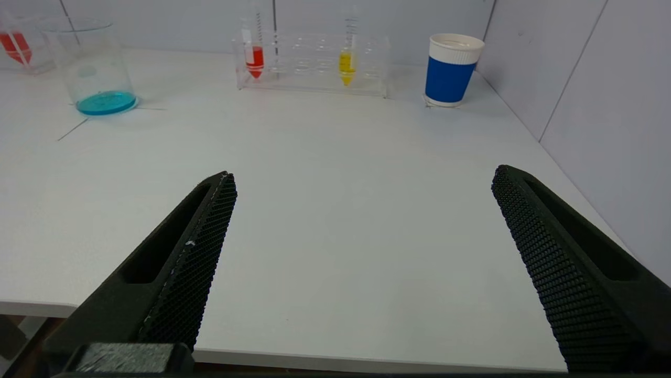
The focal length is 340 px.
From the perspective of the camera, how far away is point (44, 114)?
43.8 centimetres

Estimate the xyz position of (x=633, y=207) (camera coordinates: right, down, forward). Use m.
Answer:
(0.259, 0.012, 0.296)

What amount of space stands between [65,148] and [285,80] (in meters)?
0.307

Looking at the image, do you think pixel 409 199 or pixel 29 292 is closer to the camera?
pixel 29 292

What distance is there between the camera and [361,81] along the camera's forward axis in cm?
54.0

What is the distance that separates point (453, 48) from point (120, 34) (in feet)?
2.054

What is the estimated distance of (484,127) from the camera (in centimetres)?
47.0

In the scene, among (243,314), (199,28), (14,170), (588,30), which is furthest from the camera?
(199,28)

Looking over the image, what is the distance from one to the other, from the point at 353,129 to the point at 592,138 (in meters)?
0.263

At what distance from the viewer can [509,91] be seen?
537 mm

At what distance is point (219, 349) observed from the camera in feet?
0.688

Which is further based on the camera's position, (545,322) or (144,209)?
(144,209)

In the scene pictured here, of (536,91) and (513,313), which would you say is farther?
(536,91)

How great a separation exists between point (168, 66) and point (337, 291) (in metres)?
0.551

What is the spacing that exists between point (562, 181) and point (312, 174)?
0.275 m

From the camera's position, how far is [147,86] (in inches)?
20.67

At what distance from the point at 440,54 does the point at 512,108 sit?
0.148 meters

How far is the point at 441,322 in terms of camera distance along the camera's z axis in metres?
0.232

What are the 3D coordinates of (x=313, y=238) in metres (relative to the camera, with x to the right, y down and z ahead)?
(-0.021, 0.038, 0.289)

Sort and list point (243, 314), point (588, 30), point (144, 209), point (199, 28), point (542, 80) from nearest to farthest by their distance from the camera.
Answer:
point (243, 314) < point (144, 209) < point (588, 30) < point (542, 80) < point (199, 28)

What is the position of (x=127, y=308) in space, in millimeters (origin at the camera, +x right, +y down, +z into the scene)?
(-43, 24, 69)

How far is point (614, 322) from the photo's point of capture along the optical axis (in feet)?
0.221

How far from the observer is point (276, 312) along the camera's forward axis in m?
0.232
